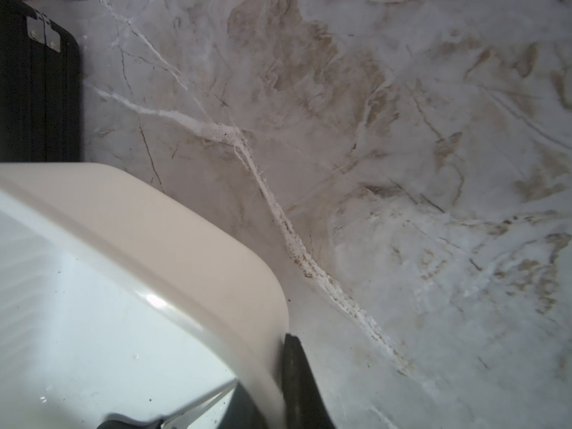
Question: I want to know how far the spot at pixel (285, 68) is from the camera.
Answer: 6.8 in

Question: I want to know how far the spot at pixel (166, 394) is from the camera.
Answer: 6.9 in

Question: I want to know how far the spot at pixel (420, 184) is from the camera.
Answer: 6.1 in

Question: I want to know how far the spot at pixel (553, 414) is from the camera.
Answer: 5.6 in

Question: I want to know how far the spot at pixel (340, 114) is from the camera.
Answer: 6.5 in

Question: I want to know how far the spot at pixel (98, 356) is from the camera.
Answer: 6.6 in

